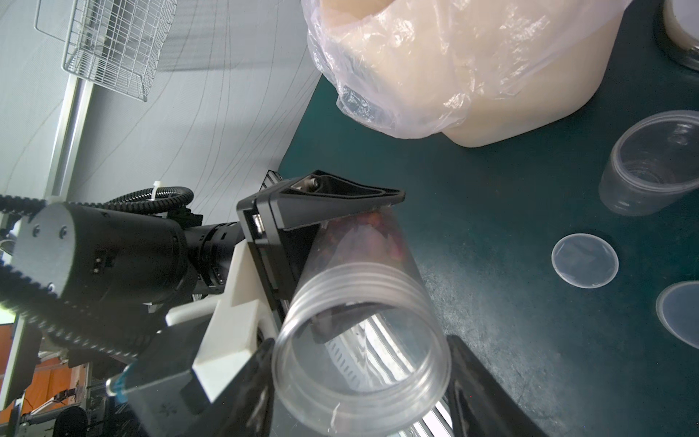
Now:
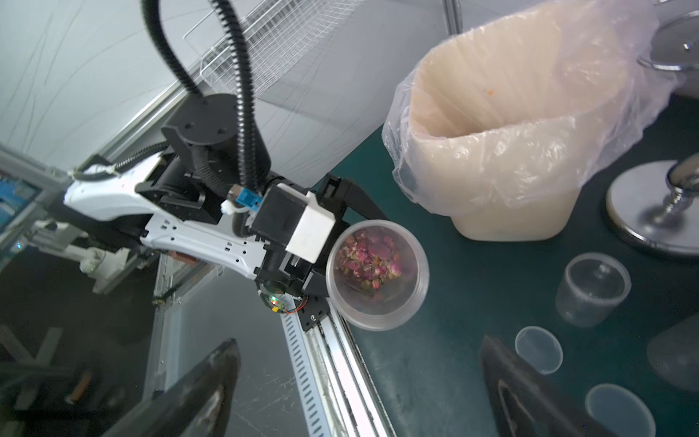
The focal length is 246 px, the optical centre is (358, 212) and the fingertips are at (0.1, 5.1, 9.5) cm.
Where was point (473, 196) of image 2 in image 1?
[448, 96]
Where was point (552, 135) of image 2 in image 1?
out of view
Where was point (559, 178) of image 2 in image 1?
[584, 6]
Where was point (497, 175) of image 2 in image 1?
[473, 46]
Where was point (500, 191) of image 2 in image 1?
[485, 73]
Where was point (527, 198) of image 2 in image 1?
[533, 67]
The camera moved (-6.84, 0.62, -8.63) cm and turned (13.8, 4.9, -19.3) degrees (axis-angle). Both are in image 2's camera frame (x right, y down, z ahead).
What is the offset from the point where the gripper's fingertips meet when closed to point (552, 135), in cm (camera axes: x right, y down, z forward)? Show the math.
Same point in image 1: out of view, so can't triangulate
Depth ≈ 22.1 cm
Right of the camera ≈ 17.5 cm
Down from the camera ≈ -6.5 cm
From the fingertips = (right, down, depth) - fingertips = (17.5, -6.5, 22.1) - (0.1, 5.1, 9.5) = (17.4, -11.6, 12.6) cm
Between the fingers? no
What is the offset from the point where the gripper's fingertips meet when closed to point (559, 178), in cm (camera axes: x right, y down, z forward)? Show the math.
Same point in image 1: (584, 6)
Lens distortion: small, but non-square pixels can throw off triangulation
Depth ≈ 23.9 cm
Right of the camera ≈ 19.6 cm
Down from the camera ≈ -3.1 cm
From the fingertips = (right, down, depth) - fingertips = (19.6, -3.1, 23.9) - (0.1, 5.1, 9.5) = (19.5, -8.2, 14.4) cm
Between the fingers? no
